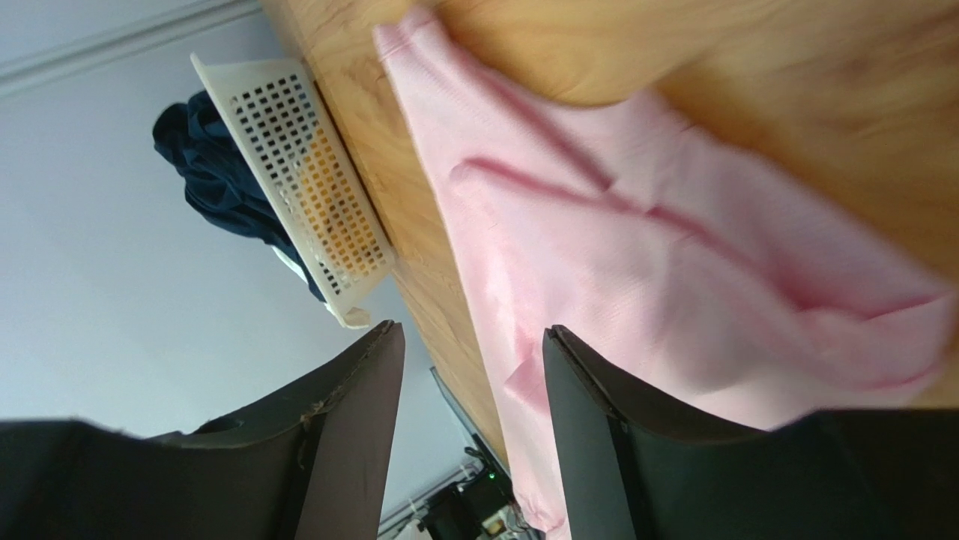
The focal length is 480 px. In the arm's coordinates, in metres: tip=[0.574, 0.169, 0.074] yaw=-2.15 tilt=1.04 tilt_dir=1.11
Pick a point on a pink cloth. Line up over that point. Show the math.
Pink cloth: pixel (814, 312)
Spot straight below the gripper: (611, 249)
Error right in the image ~ 0.054 m
Error up in the image ~ 0.041 m (measured in the arm's xy plane; from this camera angle, the point appears below the landing spot)
Image right, in the arm's axes = (cos(yaw), sin(yaw)) = (cos(-2.15), sin(-2.15)) = (-0.547, -0.837)
Image up, in the arm's axes = (-sin(yaw), cos(yaw)) = (0.837, -0.547)
Move = error right * image right + error up * image up = 0.054 * (-0.547, -0.837) + 0.041 * (0.837, -0.547) = (0.005, -0.068) m
New position = tip + move = (0.574, 0.169) + (0.005, -0.068) = (0.579, 0.101) m
Distance to move = sqrt(0.005**2 + (-0.068)**2) = 0.068 m
Lined up already (within 0.02 m)? 0.068 >= 0.02, so no
